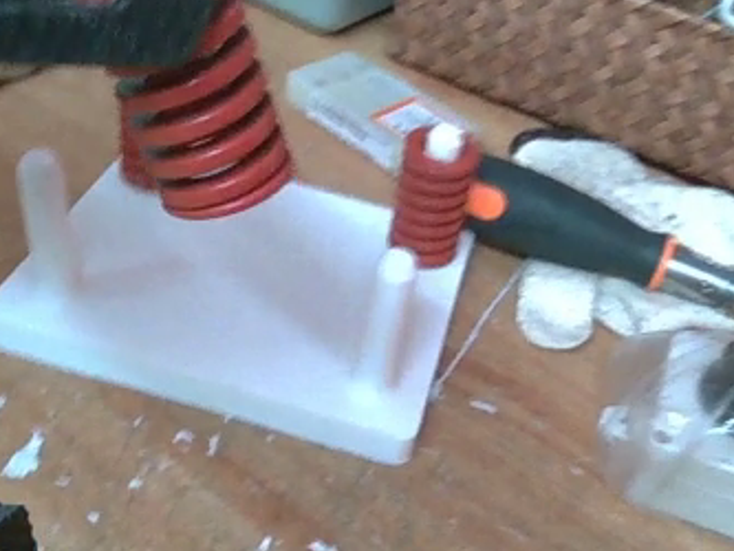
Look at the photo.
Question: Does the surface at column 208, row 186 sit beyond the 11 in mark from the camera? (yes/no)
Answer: No

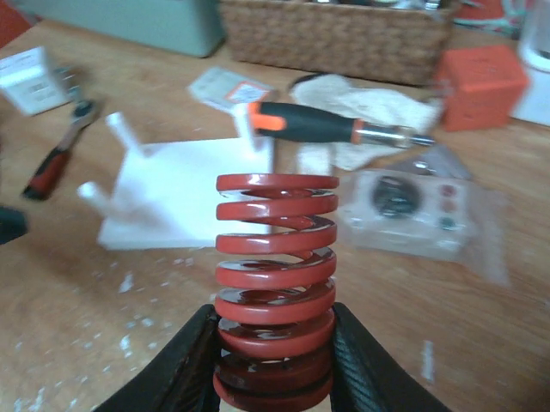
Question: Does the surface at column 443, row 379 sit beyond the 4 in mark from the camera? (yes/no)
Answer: Yes

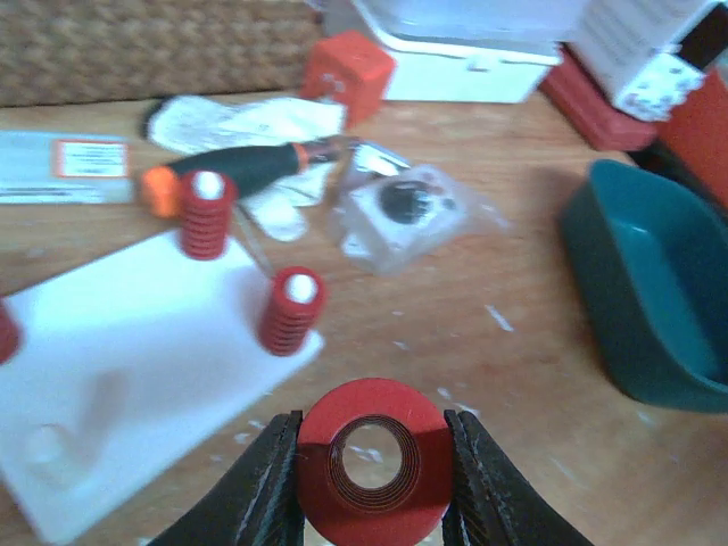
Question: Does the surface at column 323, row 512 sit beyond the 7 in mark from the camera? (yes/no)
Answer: No

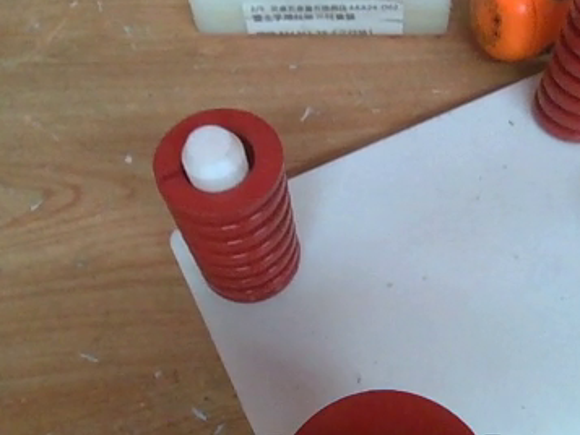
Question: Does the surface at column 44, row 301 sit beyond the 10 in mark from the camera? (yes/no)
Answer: No

